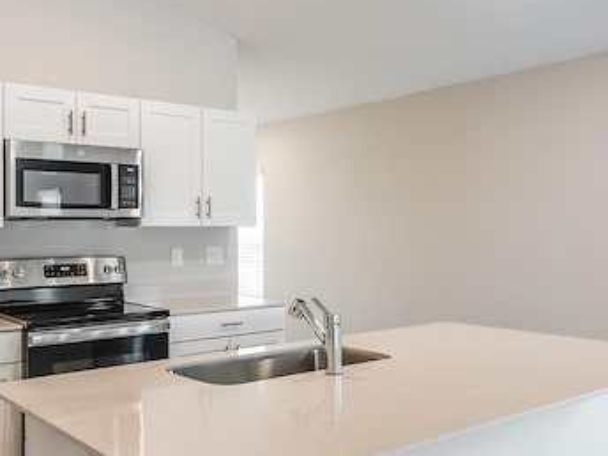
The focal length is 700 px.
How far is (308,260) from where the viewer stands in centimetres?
646

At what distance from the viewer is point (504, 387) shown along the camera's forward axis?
6.52 ft

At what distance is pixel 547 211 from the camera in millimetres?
4406

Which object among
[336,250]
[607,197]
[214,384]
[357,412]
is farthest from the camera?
[336,250]

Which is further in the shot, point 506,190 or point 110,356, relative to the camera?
point 506,190

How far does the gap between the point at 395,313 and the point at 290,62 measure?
2112mm

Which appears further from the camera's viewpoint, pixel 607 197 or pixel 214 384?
pixel 607 197

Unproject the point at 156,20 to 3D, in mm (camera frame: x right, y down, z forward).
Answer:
(-908, -1278, 4262)

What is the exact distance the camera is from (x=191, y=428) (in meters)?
1.57

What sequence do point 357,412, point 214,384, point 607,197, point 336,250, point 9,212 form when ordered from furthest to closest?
point 336,250, point 607,197, point 9,212, point 214,384, point 357,412

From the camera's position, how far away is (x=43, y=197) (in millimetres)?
3472

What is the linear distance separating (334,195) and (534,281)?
2.15 m

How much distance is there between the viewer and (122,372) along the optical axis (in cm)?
217

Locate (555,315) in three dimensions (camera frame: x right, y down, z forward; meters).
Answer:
(1.57, 0.55, 4.37)

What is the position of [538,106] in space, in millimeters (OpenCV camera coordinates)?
(1495, -774, 4453)

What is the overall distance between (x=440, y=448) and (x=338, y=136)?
4346 millimetres

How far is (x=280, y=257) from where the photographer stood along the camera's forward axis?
6792mm

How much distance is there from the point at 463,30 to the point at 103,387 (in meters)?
3.03

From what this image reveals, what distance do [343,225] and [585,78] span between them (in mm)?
2463

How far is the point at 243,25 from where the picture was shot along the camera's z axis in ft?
14.4

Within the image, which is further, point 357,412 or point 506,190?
point 506,190

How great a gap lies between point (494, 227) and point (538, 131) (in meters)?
0.70

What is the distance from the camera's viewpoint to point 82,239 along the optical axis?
4.00 metres
